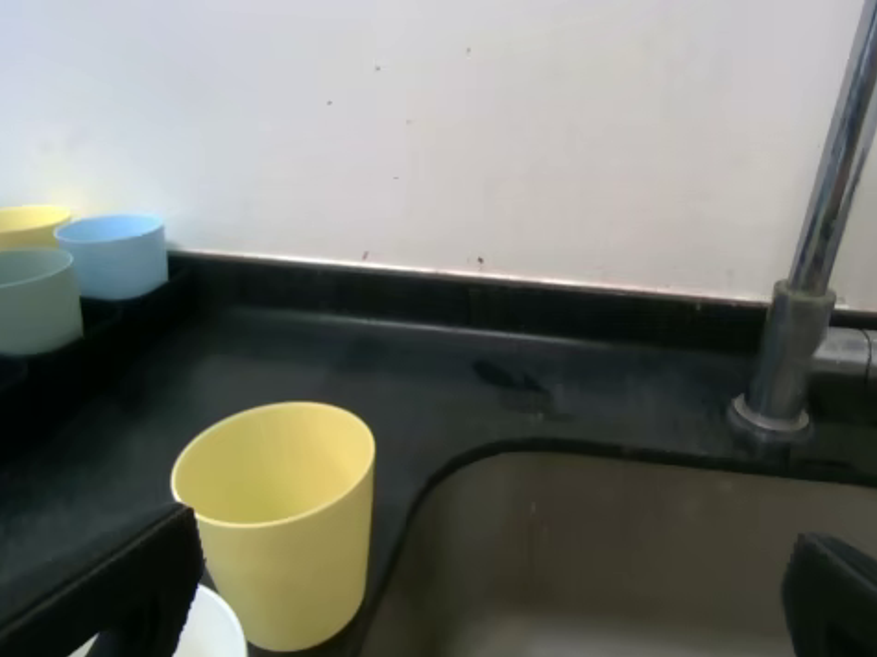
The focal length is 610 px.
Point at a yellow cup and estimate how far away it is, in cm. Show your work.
Position in the image: (270, 477)
Opposite edges: (248, 410), (346, 623)
Size in pixels = √((346 − 248)² + (623 − 410)²) = 234 px
Actual size ≈ 10.0 cm
Depth = focal length × actual size ÷ size in pixels = 610 × 10.0 ÷ 234 = 26.1 cm
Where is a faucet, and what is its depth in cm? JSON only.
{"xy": [809, 347], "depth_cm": 37.5}
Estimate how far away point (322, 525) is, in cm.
22.3
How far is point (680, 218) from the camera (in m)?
0.470
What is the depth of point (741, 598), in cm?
41.4
